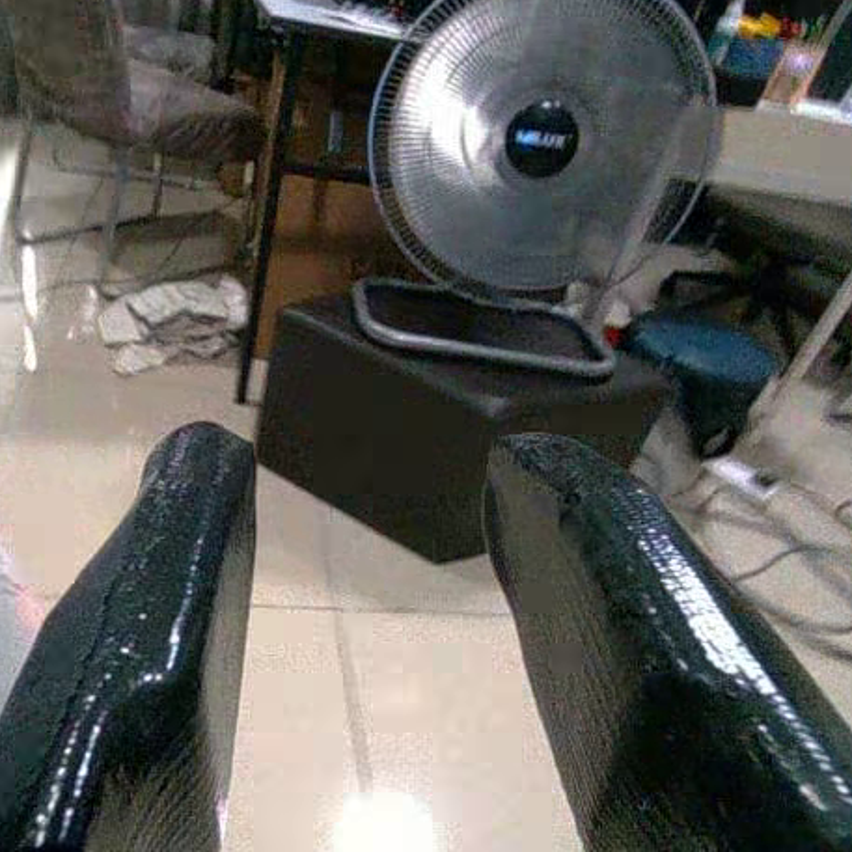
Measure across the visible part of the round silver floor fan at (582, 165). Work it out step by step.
Real span ≈ 41.9 cm
Opposite edges: (370, 133), (699, 184)
Apparent span = √((699 - 370)² + (184 - 133)²) = 333 px
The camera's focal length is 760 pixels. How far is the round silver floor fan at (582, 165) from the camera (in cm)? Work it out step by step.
Distance from the camera = focal length × real span / apparent span = 760 × 41.9 / 333 = 95.6 cm
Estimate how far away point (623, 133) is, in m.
0.92
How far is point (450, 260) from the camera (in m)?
1.00
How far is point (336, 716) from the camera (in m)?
0.89
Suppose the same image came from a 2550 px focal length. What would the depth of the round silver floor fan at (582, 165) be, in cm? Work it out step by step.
Distance from the camera = focal length × real span / apparent span = 2550 × 41.9 / 333 = 320.9 cm
